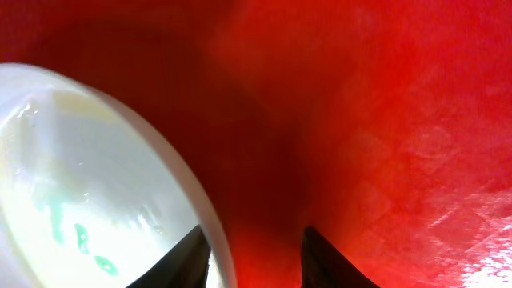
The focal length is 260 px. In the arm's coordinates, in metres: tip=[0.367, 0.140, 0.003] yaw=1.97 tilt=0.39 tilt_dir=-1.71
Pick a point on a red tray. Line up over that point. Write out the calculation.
Red tray: at (376, 120)
Spot straight below the gripper: (260, 225)
Gap right in the picture ≈ 0.037 m
Gap up in the picture ≈ 0.044 m
Picture right, in the arm's axes = (cos(yaw), sin(yaw)) = (cos(1.97), sin(1.97)) = (-0.389, 0.921)
Picture up, in the arm's axes = (-sin(yaw), cos(yaw)) = (-0.921, -0.389)
Move = gap right * picture right + gap up * picture up = 0.037 * (-0.389, 0.921) + 0.044 * (-0.921, -0.389) = (-0.055, 0.017) m
New position = tip + move = (0.367, 0.140) + (-0.055, 0.017) = (0.312, 0.157) m
Distance to move = sqrt((-0.055)^2 + 0.017^2) = 0.058 m
Lined up before the move (within 0.02 m)? 0.058 >= 0.02, so no
